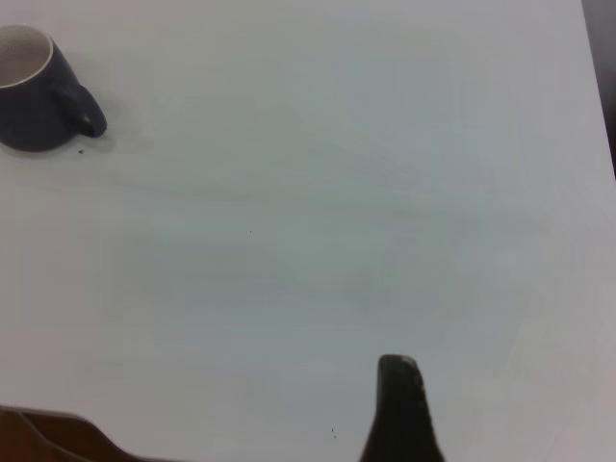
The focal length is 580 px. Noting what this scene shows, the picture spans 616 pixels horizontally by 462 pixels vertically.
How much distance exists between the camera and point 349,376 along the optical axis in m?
0.47

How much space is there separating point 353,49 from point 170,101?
20.3 centimetres

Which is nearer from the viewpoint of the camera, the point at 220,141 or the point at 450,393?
the point at 450,393

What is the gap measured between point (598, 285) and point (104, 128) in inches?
18.47

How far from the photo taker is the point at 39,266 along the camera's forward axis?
0.51 metres

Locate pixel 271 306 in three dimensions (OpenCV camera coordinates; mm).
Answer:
(-26, 60, 494)

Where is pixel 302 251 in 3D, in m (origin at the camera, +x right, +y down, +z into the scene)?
(0.000, 0.014, 0.519)

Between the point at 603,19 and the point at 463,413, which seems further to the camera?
the point at 603,19

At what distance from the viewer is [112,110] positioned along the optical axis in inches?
23.36

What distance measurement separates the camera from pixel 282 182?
554mm

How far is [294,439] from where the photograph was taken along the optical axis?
1.457ft

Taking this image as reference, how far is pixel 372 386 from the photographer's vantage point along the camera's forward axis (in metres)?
0.46

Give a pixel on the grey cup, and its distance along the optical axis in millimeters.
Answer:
(28,90), 502 millimeters

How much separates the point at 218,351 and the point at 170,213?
5.52 inches

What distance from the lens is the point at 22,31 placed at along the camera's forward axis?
531 mm

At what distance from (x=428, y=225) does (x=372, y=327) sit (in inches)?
4.45

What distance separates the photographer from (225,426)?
448 mm
